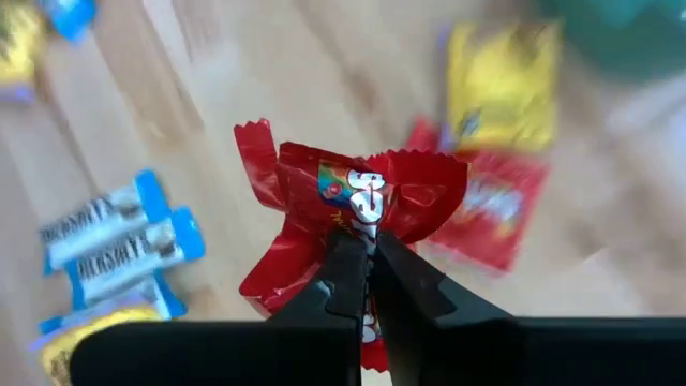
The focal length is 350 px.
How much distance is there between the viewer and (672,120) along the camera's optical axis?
208 mm

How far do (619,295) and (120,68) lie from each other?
355mm

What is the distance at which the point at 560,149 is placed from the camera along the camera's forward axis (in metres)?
0.21

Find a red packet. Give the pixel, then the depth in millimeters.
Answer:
(359, 198), 101 millimeters

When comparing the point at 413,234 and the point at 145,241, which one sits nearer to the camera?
the point at 413,234

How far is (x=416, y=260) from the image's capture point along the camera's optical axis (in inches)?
3.29

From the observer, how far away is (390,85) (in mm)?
227

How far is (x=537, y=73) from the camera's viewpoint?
0.682 feet

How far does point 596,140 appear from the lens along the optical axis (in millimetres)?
211

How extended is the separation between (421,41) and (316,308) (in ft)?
0.70

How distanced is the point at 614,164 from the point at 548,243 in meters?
0.06

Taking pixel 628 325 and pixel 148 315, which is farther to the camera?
pixel 148 315

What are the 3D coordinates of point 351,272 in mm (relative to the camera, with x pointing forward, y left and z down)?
(76, -2, 18)

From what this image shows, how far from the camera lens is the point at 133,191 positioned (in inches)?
8.90

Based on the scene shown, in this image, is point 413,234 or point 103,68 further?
point 103,68

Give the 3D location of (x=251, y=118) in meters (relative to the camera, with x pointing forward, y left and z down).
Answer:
(0.234, 0.060, -0.049)

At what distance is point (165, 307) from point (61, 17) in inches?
8.53

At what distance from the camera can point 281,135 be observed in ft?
0.76
